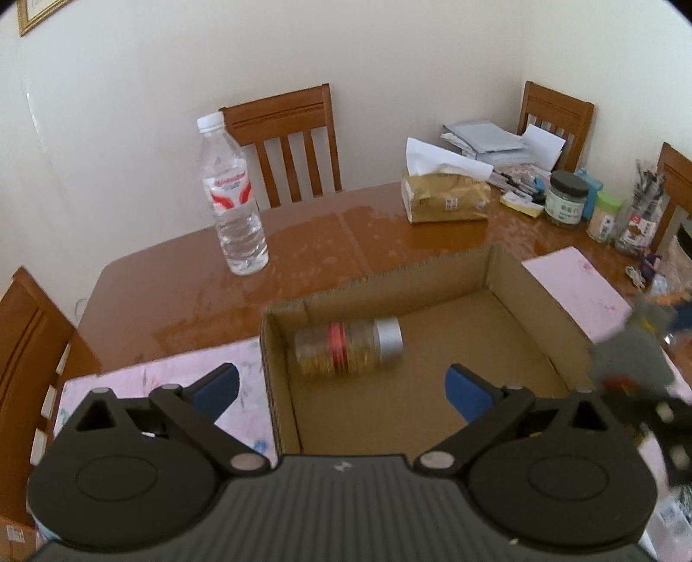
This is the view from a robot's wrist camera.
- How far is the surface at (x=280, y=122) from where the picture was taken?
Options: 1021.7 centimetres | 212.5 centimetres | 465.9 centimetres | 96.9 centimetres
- 96.9 centimetres
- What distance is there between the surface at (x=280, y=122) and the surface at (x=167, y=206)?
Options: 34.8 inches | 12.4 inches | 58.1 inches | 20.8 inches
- 20.8 inches
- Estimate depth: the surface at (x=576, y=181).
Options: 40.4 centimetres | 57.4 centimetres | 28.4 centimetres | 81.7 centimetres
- 40.4 centimetres
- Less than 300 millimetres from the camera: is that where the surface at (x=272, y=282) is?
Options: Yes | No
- No
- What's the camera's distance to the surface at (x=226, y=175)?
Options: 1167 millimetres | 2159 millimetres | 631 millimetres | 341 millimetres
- 341 millimetres
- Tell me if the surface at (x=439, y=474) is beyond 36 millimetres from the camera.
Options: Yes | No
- Yes
